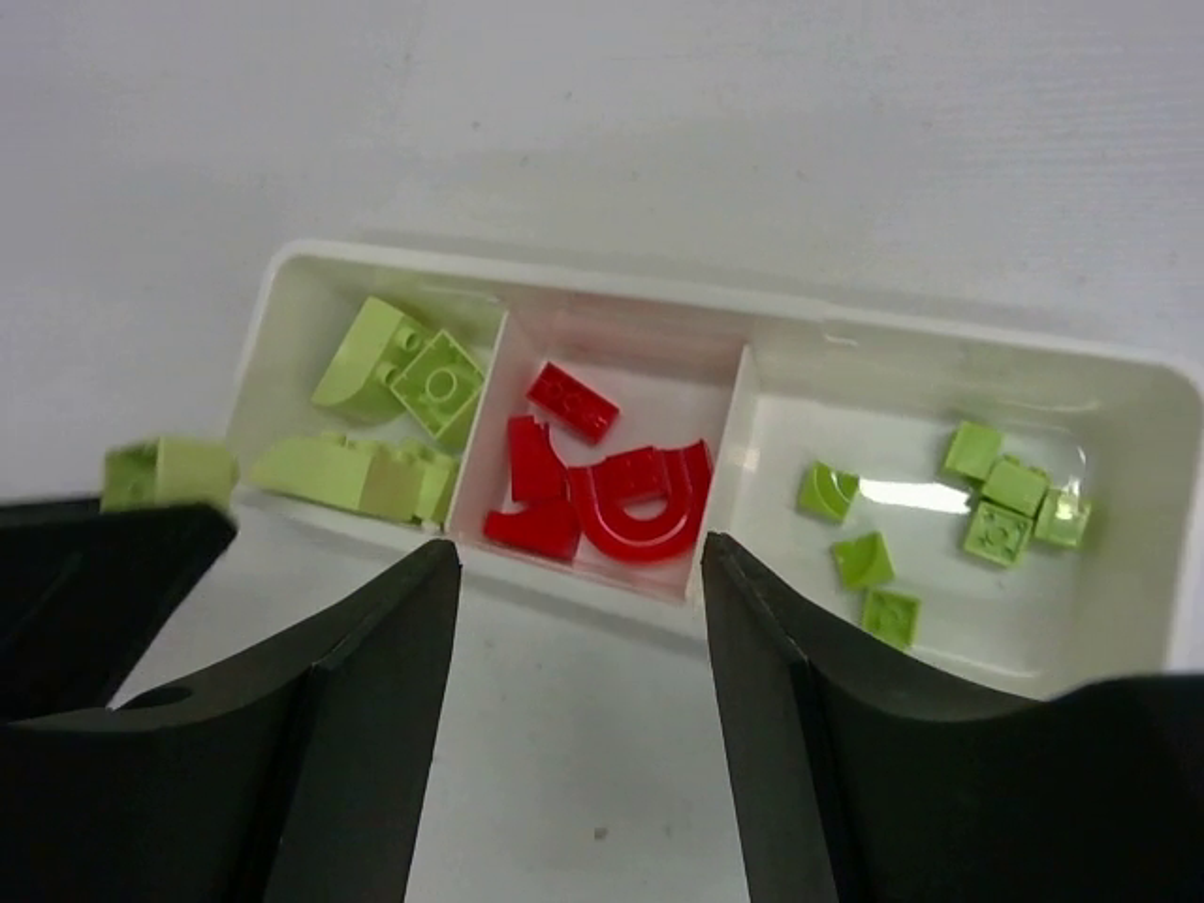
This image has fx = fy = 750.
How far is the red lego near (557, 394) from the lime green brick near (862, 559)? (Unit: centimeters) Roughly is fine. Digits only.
12
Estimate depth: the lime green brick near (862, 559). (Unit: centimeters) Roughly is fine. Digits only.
24
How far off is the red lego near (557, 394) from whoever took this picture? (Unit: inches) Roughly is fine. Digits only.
11
